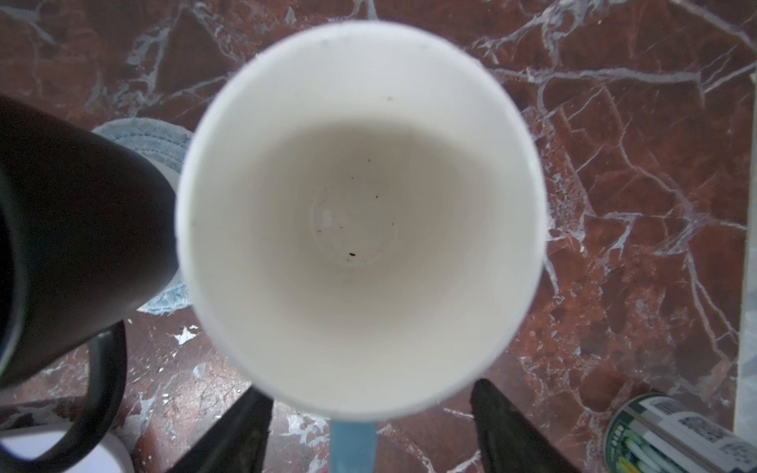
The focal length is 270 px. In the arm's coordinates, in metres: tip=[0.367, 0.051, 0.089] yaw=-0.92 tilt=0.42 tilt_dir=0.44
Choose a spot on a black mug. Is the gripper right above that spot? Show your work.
Black mug: pixel (88, 243)
Where the gripper would land: (359, 312)
Error right in the picture ≈ -0.082 m
Error up in the picture ≈ 0.050 m
Picture right, in the arm's axes = (cos(yaw), sin(yaw)) = (cos(-0.92), sin(-0.92)) = (0.606, -0.796)
Picture up, in the arm's axes = (-sin(yaw), cos(yaw)) = (0.796, 0.606)
Move = error right * picture right + error up * picture up = -0.082 * (0.606, -0.796) + 0.050 * (0.796, 0.606) = (-0.010, 0.096) m
New position = tip + move = (0.367, 0.051) + (-0.010, 0.096) = (0.357, 0.147) m
Length of the move = sqrt((-0.010)^2 + 0.096^2) = 0.097 m
Lined up (within 0.02 m)? 0.097 >= 0.02, so no
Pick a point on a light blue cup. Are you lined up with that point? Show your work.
Light blue cup: pixel (361, 207)
Where the gripper would land: (359, 312)
Error right in the picture ≈ 0.001 m
Error up in the picture ≈ 0.064 m
Picture right, in the arm's axes = (cos(yaw), sin(yaw)) = (cos(-0.92), sin(-0.92)) = (0.606, -0.796)
Picture up, in the arm's axes = (-sin(yaw), cos(yaw)) = (0.796, 0.606)
Move = error right * picture right + error up * picture up = 0.001 * (0.606, -0.796) + 0.064 * (0.796, 0.606) = (0.052, 0.038) m
New position = tip + move = (0.367, 0.051) + (0.052, 0.038) = (0.419, 0.089) m
Length of the move = sqrt(0.052^2 + 0.038^2) = 0.064 m
Lined up (within 0.02 m)? 0.064 >= 0.02, so no
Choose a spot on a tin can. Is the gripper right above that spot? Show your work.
Tin can: pixel (660, 437)
Where the gripper would land: (359, 312)
Error right in the picture ≈ 0.199 m
Error up in the picture ≈ -0.076 m
Picture right, in the arm's axes = (cos(yaw), sin(yaw)) = (cos(-0.92), sin(-0.92)) = (0.606, -0.796)
Picture up, in the arm's axes = (-sin(yaw), cos(yaw)) = (0.796, 0.606)
Move = error right * picture right + error up * picture up = 0.199 * (0.606, -0.796) + (-0.076) * (0.796, 0.606) = (0.060, -0.204) m
New position = tip + move = (0.367, 0.051) + (0.060, -0.204) = (0.427, -0.153) m
Length of the move = sqrt(0.060^2 + (-0.204)^2) = 0.213 m
Lined up (within 0.02 m)? 0.213 >= 0.02, so no
